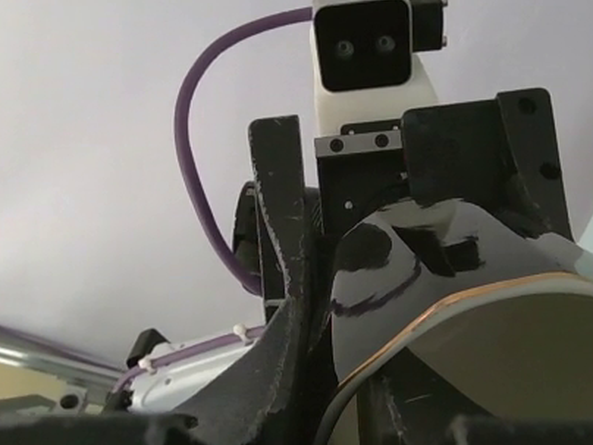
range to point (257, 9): 653 mm
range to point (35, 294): 836 mm
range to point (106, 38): 676 mm
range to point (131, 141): 727 mm
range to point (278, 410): 77 mm
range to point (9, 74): 702 mm
